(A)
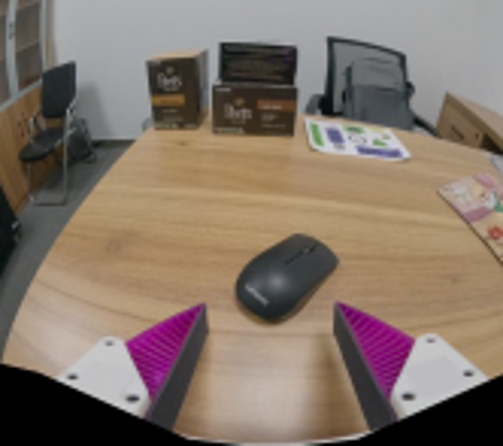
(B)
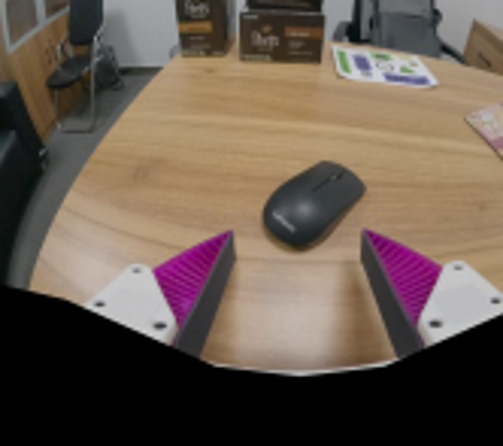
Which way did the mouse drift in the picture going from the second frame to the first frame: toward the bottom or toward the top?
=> toward the bottom
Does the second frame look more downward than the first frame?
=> yes
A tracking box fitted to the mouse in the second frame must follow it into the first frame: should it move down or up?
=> down
